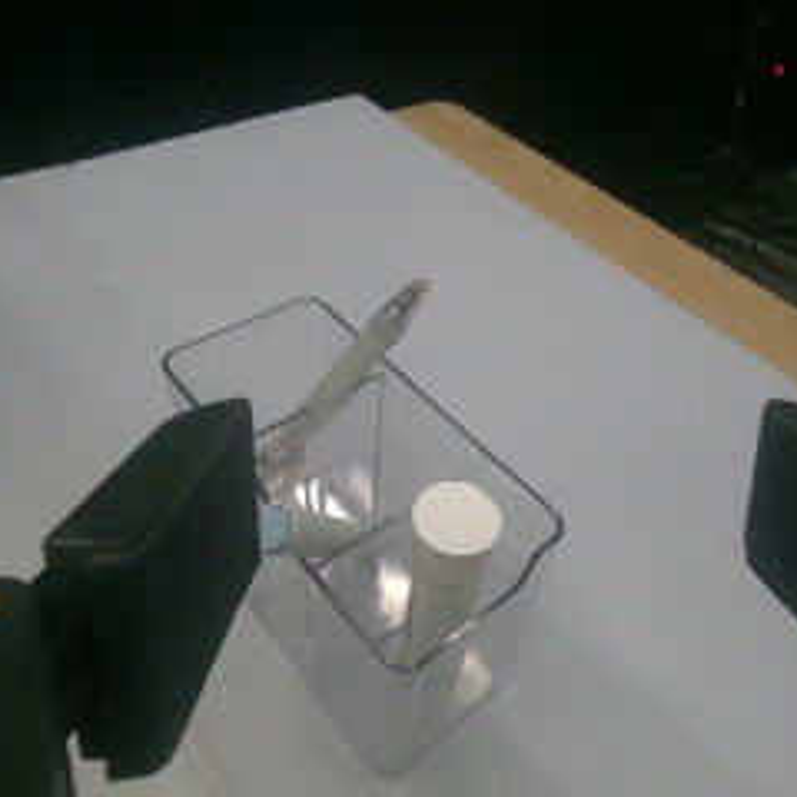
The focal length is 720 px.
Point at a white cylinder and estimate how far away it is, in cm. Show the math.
Position in the image: (456, 519)
Edge pixels: (414, 571), (484, 576)
Size in pixels = √((484 − 414)² + (576 − 571)²) = 70 px
Actual size ≈ 2.1 cm
Distance from the camera = focal length × actual size / size in pixels = 720 × 2.1 / 70 = 21.6 cm
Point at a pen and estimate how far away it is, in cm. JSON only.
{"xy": [280, 456], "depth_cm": 25.8}
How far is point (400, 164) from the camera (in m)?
0.555
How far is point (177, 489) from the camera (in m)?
0.070
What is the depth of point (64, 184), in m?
0.486
